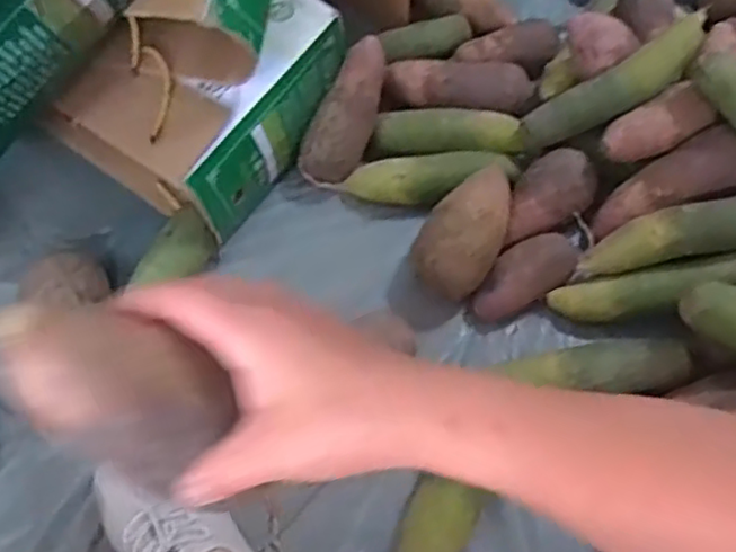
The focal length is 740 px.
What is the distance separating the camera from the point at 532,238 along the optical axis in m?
0.807

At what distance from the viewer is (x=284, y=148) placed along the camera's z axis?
2.734 ft

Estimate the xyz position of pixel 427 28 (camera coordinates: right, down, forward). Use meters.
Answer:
(0.076, -0.315, 0.949)

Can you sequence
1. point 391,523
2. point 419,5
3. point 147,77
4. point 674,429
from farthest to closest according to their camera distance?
point 419,5 → point 147,77 → point 391,523 → point 674,429

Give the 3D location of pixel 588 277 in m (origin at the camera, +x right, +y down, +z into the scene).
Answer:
(0.238, 0.002, 0.806)

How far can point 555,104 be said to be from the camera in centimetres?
82.5

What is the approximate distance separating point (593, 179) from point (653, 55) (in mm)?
143

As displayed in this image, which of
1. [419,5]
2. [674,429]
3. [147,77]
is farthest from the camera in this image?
[419,5]

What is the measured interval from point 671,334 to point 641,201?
144 millimetres

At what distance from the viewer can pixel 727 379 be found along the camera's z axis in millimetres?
752

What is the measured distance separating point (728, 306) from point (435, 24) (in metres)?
0.503

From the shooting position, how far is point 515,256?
2.570 ft

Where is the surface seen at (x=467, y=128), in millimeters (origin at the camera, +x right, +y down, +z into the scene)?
(114, -168, 854)

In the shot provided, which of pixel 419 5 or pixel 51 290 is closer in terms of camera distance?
pixel 51 290

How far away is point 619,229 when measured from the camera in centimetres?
78.0

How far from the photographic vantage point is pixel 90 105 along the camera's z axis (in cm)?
77.5

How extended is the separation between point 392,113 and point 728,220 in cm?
37.8

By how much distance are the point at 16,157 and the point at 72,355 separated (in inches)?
24.65

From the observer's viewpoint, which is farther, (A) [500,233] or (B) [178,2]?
(A) [500,233]

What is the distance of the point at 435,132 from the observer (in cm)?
86.0

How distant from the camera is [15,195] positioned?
2.769ft

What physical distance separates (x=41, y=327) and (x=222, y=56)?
22.36 inches
